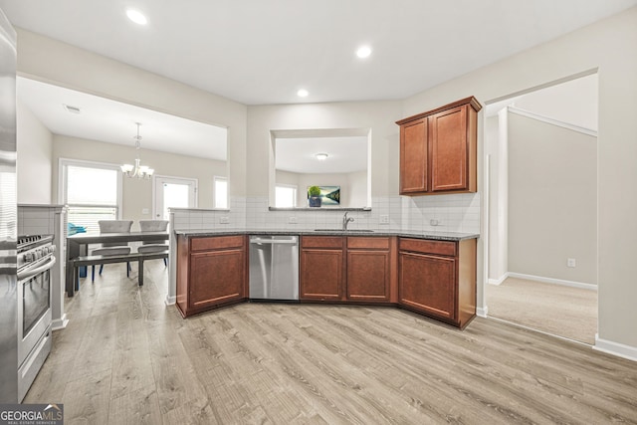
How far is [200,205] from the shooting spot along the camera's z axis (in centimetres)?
722

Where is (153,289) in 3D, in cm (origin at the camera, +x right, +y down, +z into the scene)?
(-236, 110, 369)

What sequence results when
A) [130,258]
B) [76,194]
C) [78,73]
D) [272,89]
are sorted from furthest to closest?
[76,194] → [130,258] → [272,89] → [78,73]

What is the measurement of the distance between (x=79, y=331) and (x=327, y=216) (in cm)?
279

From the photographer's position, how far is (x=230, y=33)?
2.26 metres

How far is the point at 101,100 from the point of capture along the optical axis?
3654mm

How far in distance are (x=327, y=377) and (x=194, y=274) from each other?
5.67 ft

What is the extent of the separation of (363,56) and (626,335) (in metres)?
3.19

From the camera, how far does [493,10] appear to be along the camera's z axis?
6.47 ft

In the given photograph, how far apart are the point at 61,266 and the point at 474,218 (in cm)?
405

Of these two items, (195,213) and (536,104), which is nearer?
(195,213)

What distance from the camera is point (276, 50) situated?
2492mm

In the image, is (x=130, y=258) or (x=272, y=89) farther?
(x=130, y=258)

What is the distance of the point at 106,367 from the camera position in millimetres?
1787

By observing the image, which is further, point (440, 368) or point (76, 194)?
point (76, 194)

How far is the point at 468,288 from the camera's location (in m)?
2.61

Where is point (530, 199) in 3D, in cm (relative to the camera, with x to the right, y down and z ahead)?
(356, -22, 433)

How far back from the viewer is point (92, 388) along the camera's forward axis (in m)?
1.57

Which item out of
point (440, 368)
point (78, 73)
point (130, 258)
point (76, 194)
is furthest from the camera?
point (76, 194)

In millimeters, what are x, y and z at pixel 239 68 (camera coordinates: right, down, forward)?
(-857, -1564, 2787)

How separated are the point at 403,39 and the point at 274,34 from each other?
3.78ft

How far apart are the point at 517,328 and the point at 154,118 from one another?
5.73m

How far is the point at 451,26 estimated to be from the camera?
214 cm
